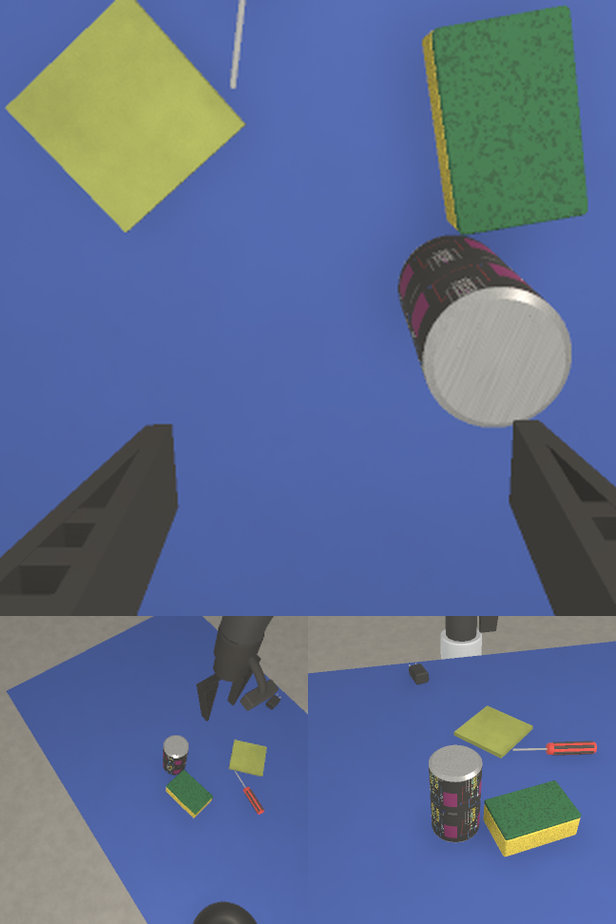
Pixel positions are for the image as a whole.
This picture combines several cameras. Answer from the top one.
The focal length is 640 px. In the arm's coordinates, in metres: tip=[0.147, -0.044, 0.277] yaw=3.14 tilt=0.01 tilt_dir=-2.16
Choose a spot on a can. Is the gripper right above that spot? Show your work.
Can: at (482, 333)
Spot straight below the gripper: (337, 219)
Gap right in the picture ~ 0.062 m
Gap up in the picture ~ -0.029 m
Picture right, in the arm's axes = (cos(yaw), sin(yaw)) = (cos(3.14), sin(3.14)) = (-1.000, 0.002)
Picture up, in the arm's axes = (-sin(yaw), cos(yaw)) = (-0.002, -1.000)
Move = gap right * picture right + gap up * picture up = 0.062 * (-1.000, 0.002) + (-0.029) * (-0.002, -1.000) = (-0.062, 0.029) m
Target = tip + move = (0.147, -0.044) + (-0.062, 0.029) = (0.085, -0.015) m
Distance to move = sqrt((-0.062)**2 + 0.029**2) = 0.068 m
Lined up (within 0.02 m)? 0.068 >= 0.02, so no
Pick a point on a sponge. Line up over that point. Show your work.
Sponge: at (508, 120)
Spot straight below the gripper: (337, 219)
Gap right in the picture ~ 0.091 m
Gap up in the picture ~ 0.059 m
Picture right, in the arm's axes = (cos(yaw), sin(yaw)) = (cos(3.14), sin(3.14)) = (-1.000, 0.002)
Picture up, in the arm's axes = (-sin(yaw), cos(yaw)) = (-0.002, -1.000)
Move = gap right * picture right + gap up * picture up = 0.091 * (-1.000, 0.002) + 0.059 * (-0.002, -1.000) = (-0.091, -0.059) m
Target = tip + move = (0.147, -0.044) + (-0.091, -0.059) = (0.056, -0.103) m
Distance to move = sqrt((-0.091)**2 + (-0.059)**2) = 0.108 m
Lined up already (within 0.02 m)? 0.108 >= 0.02, so no
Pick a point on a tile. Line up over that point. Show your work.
Tile: at (126, 114)
Spot straight below the gripper: (337, 219)
Gap right in the picture ~ -0.120 m
Gap up in the picture ~ 0.064 m
Picture right, in the arm's axes = (cos(yaw), sin(yaw)) = (cos(3.14), sin(3.14)) = (-1.000, 0.002)
Picture up, in the arm's axes = (-sin(yaw), cos(yaw)) = (-0.002, -1.000)
Move = gap right * picture right + gap up * picture up = -0.120 * (-1.000, 0.002) + 0.064 * (-0.002, -1.000) = (0.120, -0.064) m
Target = tip + move = (0.147, -0.044) + (0.120, -0.064) = (0.267, -0.108) m
Distance to move = sqrt(0.120**2 + (-0.064)**2) = 0.136 m
Lined up already (within 0.02 m)? 0.136 >= 0.02, so no
